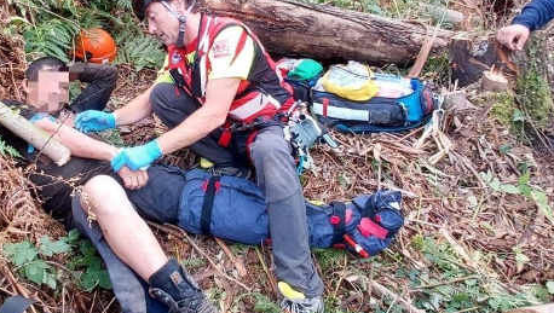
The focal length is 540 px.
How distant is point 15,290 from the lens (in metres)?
2.36

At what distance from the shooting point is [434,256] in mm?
3166

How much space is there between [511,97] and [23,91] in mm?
3351

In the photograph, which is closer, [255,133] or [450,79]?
[255,133]

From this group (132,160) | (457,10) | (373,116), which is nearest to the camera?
(132,160)

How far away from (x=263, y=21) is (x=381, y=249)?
6.35 ft

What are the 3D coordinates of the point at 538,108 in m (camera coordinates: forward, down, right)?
(4.11, -0.36, 1.82)

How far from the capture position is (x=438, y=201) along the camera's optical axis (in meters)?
3.55

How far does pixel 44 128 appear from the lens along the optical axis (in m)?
2.82

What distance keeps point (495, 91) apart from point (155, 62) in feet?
8.12

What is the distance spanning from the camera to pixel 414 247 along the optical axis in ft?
10.5

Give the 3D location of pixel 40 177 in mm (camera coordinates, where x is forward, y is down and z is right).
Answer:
(2786, 110, -1270)

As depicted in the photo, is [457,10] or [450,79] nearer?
[450,79]

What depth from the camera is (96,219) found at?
2623mm

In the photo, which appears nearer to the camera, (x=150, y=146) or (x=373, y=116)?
(x=150, y=146)

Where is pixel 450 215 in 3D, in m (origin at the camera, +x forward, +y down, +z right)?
(3.47, 0.34, 1.02)

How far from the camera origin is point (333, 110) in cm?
383

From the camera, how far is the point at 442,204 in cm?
353

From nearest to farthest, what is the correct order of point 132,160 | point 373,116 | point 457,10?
point 132,160, point 373,116, point 457,10

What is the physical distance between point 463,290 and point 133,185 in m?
1.78

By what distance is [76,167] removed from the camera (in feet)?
9.13

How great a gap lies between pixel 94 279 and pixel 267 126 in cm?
120

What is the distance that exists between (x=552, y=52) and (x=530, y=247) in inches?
69.8
